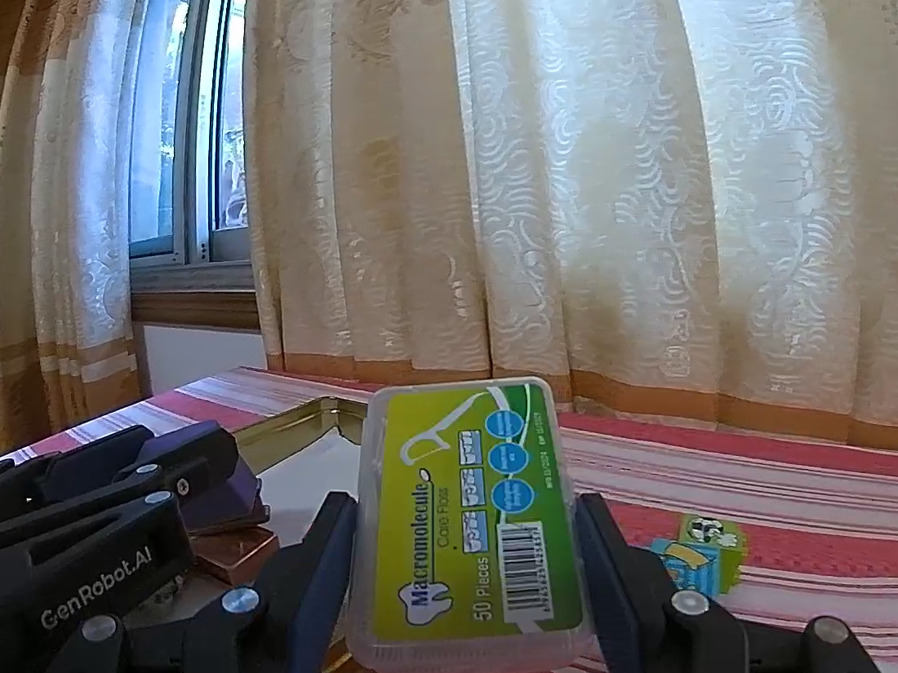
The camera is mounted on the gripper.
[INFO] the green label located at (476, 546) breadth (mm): 43
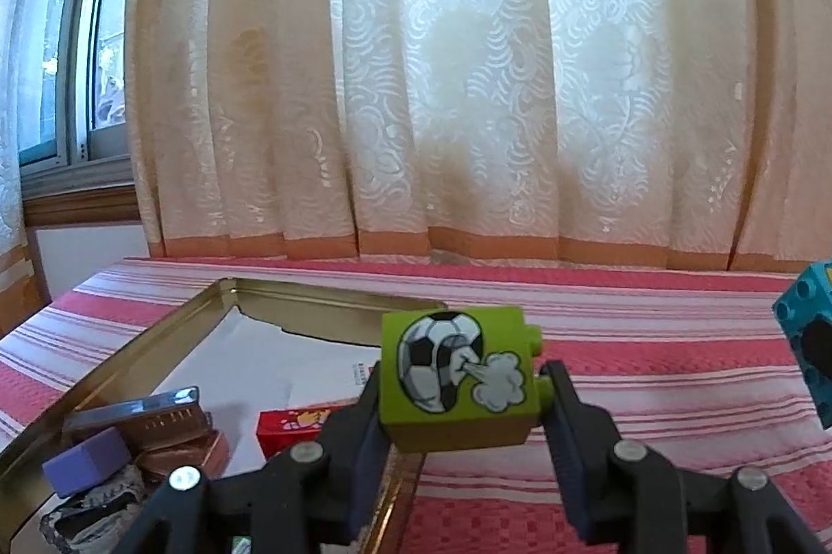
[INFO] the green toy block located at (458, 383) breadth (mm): 37
